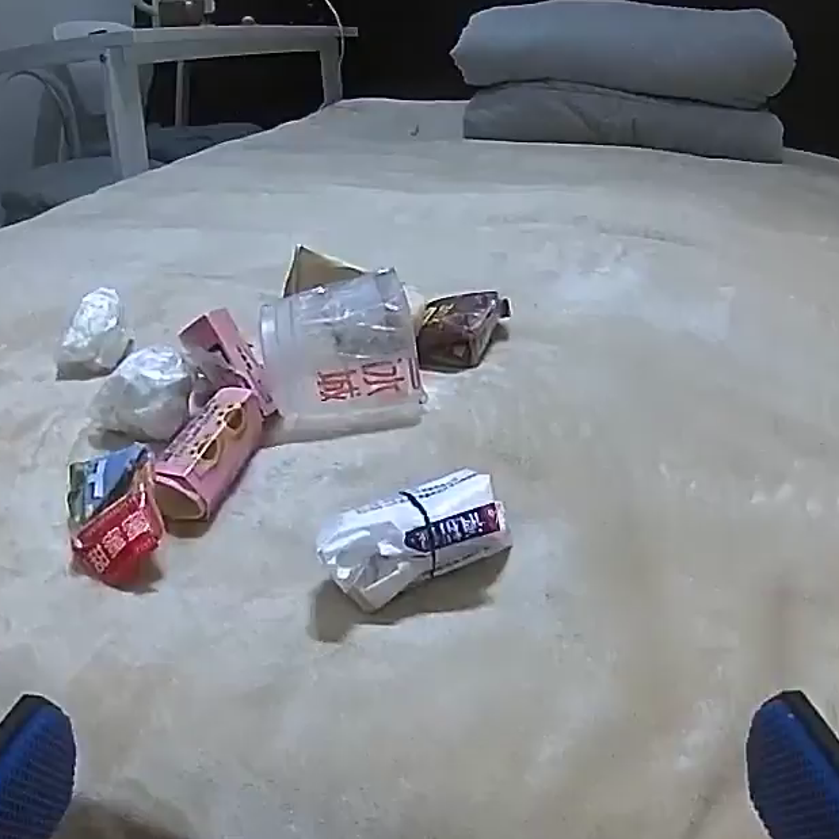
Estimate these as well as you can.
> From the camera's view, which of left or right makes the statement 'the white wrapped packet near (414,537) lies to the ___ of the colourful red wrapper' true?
Right.
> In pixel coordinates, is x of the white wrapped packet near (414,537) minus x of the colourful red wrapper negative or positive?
Positive.
